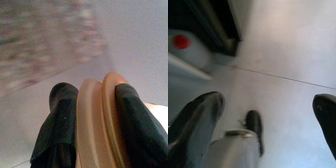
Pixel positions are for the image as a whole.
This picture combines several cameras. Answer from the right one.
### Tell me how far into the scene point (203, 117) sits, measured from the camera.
about 71 millimeters

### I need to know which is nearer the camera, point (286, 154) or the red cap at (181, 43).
the red cap at (181, 43)

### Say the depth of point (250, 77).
about 679 millimeters

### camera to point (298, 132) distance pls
about 625 millimeters

